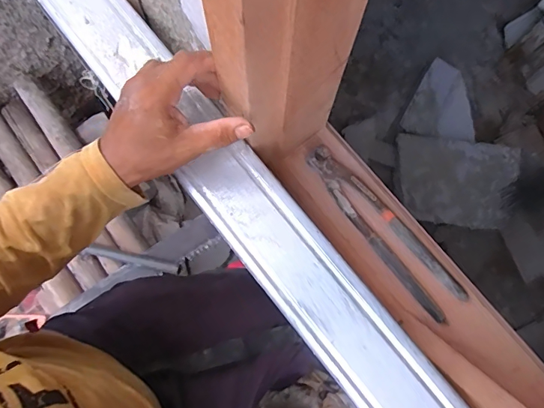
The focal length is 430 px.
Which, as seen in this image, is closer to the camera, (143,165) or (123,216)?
(143,165)

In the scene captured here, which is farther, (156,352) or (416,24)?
(416,24)

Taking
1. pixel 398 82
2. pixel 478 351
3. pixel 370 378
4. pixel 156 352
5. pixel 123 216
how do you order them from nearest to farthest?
pixel 370 378 < pixel 478 351 < pixel 156 352 < pixel 123 216 < pixel 398 82

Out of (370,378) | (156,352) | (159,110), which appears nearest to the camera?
(159,110)

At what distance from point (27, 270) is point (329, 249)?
255 mm

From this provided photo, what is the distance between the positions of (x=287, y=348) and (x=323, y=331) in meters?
0.201

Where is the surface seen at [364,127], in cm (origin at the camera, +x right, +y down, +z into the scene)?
(21.4, -17.8, 98.7)

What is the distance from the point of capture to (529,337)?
41.04 inches

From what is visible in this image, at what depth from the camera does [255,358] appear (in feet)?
1.699

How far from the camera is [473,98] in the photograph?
1.175 metres

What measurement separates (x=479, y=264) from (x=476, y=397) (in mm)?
762

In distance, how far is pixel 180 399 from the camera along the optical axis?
0.482 metres

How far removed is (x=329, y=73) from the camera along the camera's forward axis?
357mm

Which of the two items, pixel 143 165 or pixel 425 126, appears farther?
pixel 425 126

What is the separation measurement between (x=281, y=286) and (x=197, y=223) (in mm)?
487

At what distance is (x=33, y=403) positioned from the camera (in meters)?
0.252

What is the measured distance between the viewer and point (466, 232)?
1033mm

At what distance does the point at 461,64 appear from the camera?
1189 millimetres

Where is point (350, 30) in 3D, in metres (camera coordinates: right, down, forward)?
(0.057, -0.126, 0.310)

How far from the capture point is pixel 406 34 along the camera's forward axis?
3.854ft

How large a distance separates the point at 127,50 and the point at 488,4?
119.2 centimetres

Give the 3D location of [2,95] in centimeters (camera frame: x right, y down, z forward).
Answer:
(-58.1, -23.4, 92.0)

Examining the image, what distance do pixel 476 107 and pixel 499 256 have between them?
0.421m
